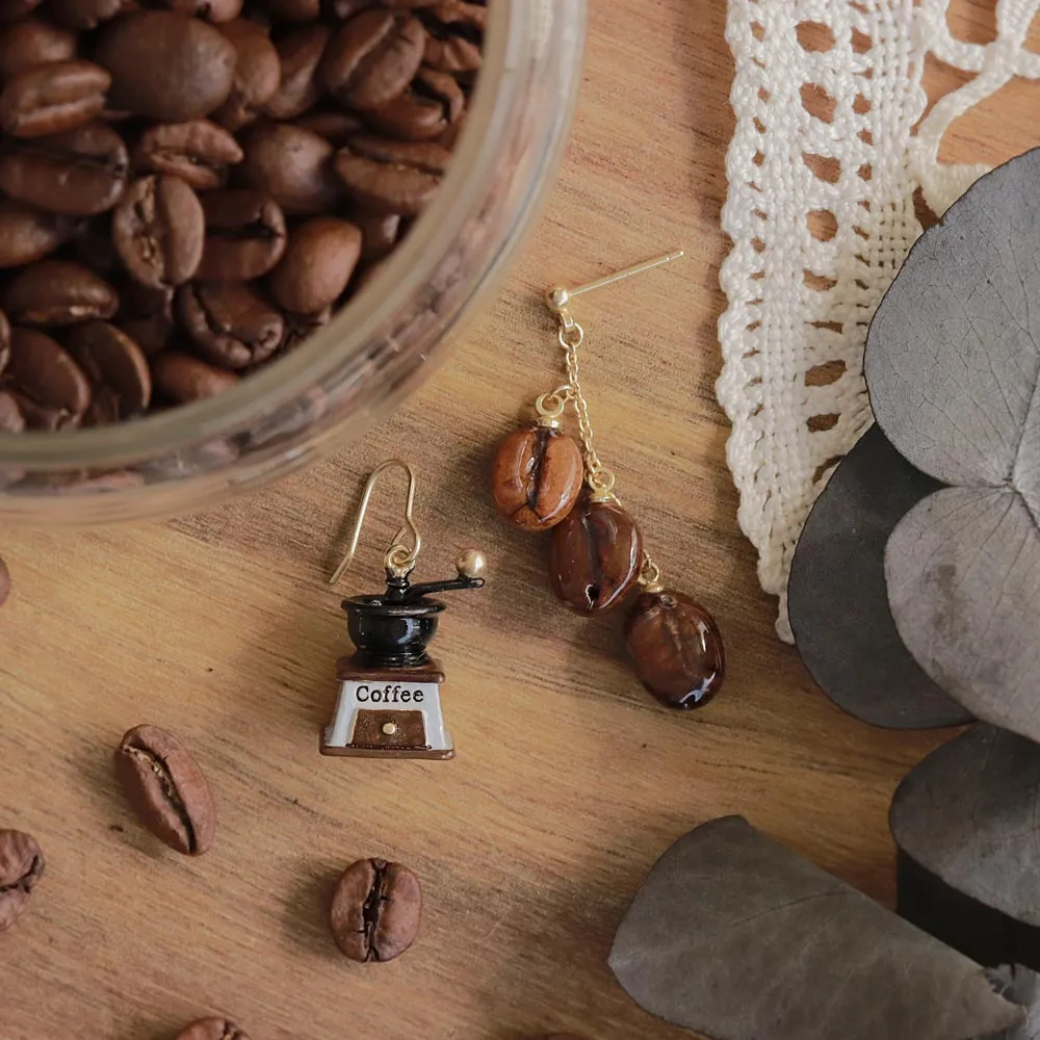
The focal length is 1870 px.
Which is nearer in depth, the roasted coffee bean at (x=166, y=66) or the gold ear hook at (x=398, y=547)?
The roasted coffee bean
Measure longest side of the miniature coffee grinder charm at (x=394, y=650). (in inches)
About 0.9 in
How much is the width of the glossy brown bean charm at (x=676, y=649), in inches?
About 0.3 in
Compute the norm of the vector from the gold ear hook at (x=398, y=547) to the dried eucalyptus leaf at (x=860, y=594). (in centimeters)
About 3.8 cm
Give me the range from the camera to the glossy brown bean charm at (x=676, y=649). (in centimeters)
About 15.0 cm
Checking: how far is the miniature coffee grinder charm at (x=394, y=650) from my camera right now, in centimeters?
About 14.6 cm
